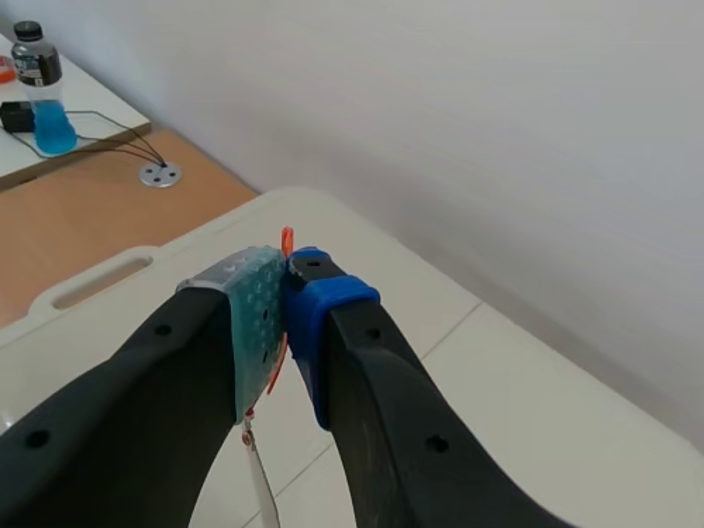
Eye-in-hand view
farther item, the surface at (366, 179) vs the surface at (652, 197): the surface at (366, 179)
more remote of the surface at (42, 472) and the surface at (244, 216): the surface at (244, 216)
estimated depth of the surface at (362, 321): 4 inches
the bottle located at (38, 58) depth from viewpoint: 33 inches
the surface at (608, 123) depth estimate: 21 inches
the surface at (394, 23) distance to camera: 25 inches
